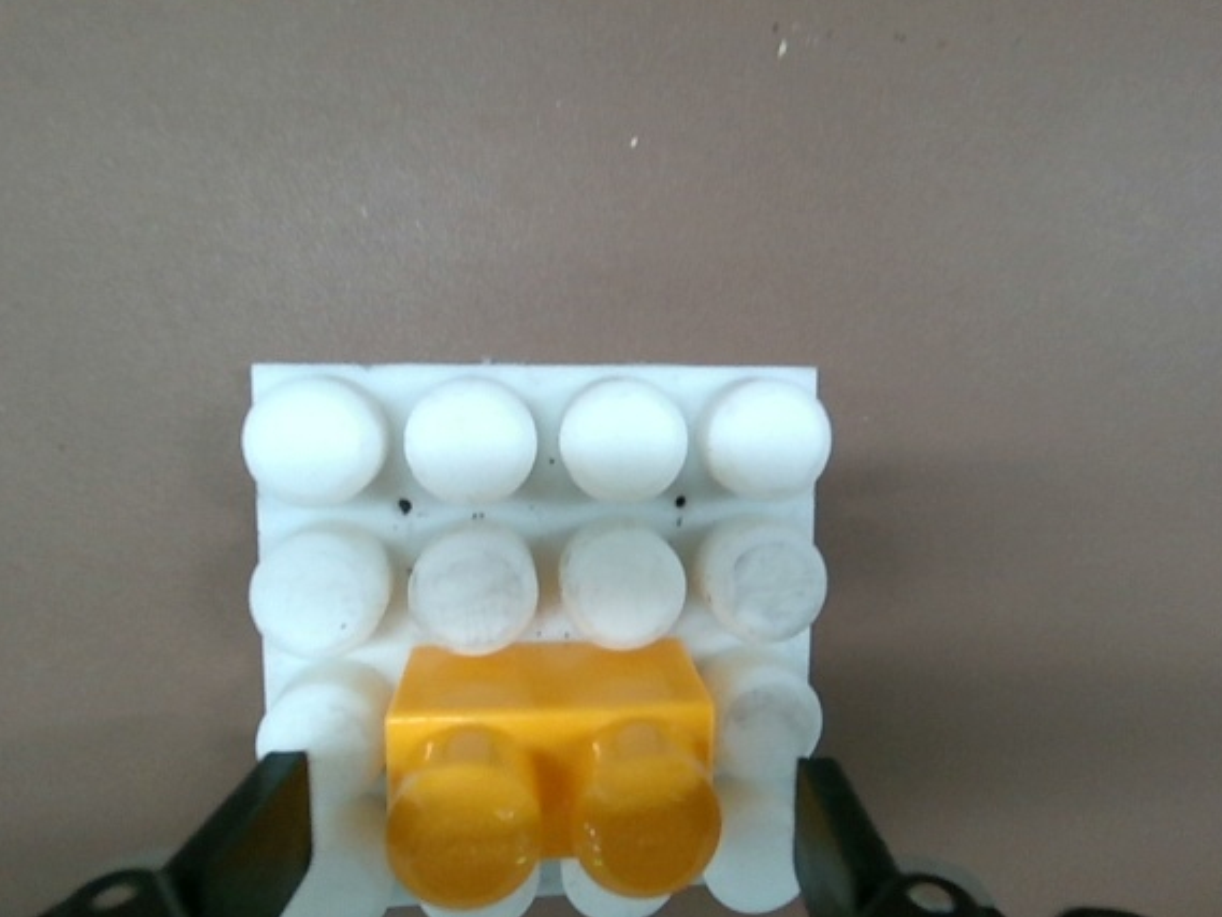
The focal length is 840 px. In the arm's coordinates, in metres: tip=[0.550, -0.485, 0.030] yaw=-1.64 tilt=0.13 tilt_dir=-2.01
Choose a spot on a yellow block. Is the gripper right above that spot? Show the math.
Yellow block: at (546, 739)
Spot straight below the gripper: (555, 774)
Offset right in the image ≈ -0.002 m
Offset up in the image ≈ 0.009 m
Image right, in the arm's axes = (cos(yaw), sin(yaw)) = (cos(-1.64), sin(-1.64)) = (-0.069, -0.998)
Image up, in the arm's axes = (-sin(yaw), cos(yaw)) = (0.998, -0.069)
Move = offset right × image right + offset up × image up = -0.002 × (-0.069, -0.998) + 0.009 × (0.998, -0.069) = (0.009, 0.001) m
Goal = tip + move = (0.550, -0.485) + (0.009, 0.001) = (0.559, -0.484) m
Length of the move = √(0.009² + 0.001²) = 0.009 m
Lined up (within 0.02 m)? 0.009 < 0.02, so yes
